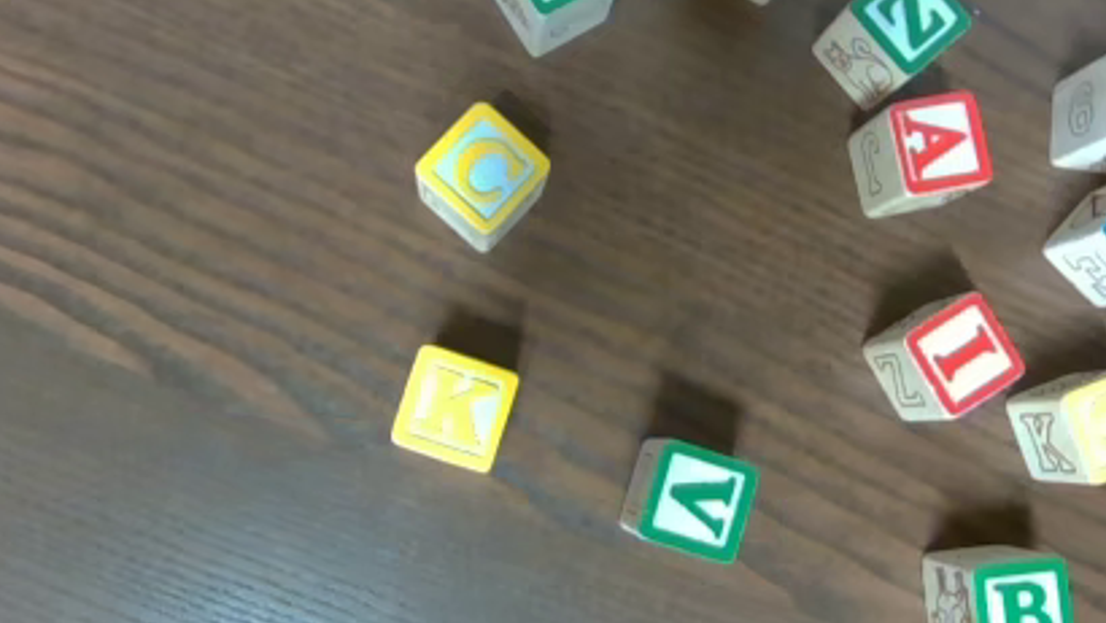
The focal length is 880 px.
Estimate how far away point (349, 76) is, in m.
0.286
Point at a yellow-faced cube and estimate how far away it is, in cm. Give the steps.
Position in the image: (459, 392)
Endpoints: (437, 459), (471, 359)
Size in the image = √((471 − 437)² + (459 − 359)²) = 106 px
Actual size ≈ 3.0 cm
Distance = focal length × actual size / size in the image = 880 × 3.0 / 106 = 24.9 cm
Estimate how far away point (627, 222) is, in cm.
29.0
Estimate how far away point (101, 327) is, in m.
0.274
